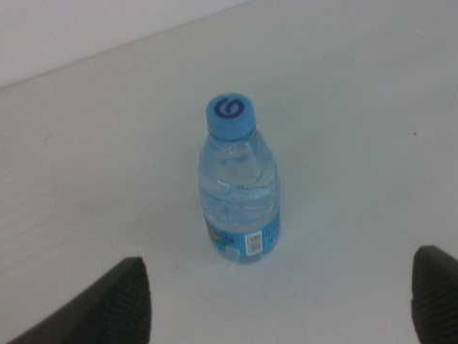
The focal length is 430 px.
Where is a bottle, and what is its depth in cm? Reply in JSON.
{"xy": [238, 170], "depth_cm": 29.4}
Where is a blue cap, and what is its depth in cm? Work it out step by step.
Location: (229, 111)
Edge pixels: (207, 119), (254, 114)
Apparent span = sqrt((254 - 207)^2 + (119 - 114)^2) = 47 px
Actual span ≈ 3.0 cm
Distance = focal length * actual span / apparent span = 430 * 3.0 / 47 = 27.4 cm
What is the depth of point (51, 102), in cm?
54.4
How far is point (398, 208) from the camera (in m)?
0.42
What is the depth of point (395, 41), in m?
0.61
